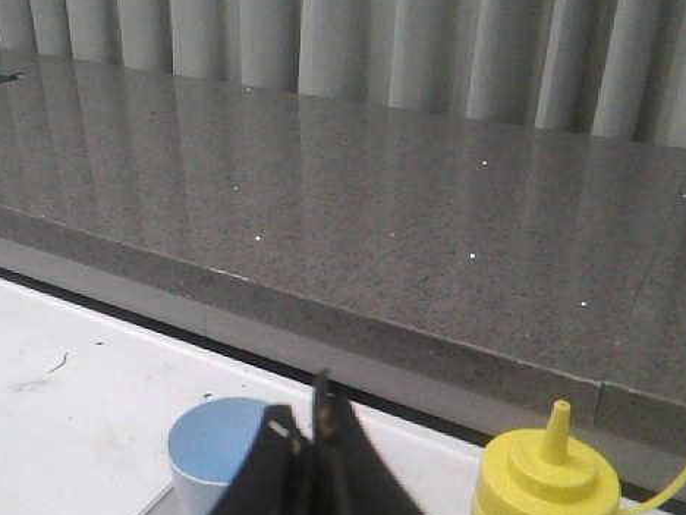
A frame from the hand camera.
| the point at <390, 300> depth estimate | 62 cm |
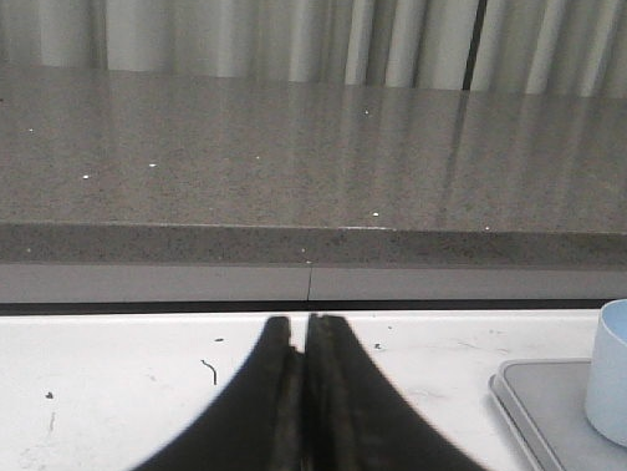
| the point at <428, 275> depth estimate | 62 cm |
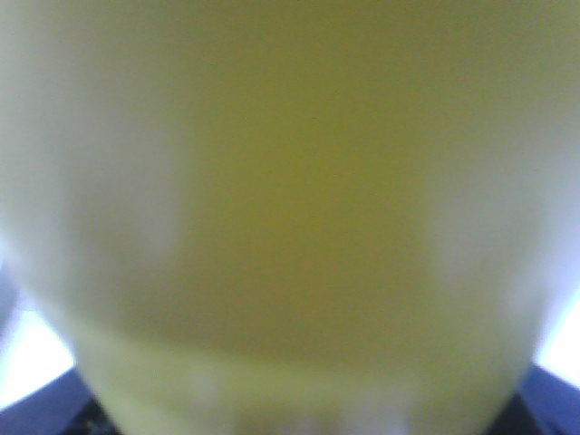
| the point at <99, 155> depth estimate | 21 cm |
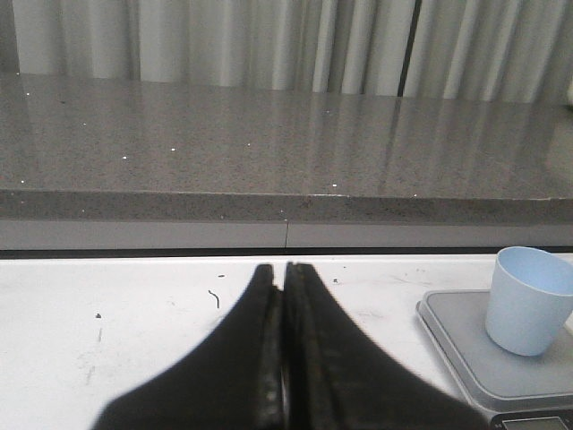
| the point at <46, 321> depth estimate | 47 cm |
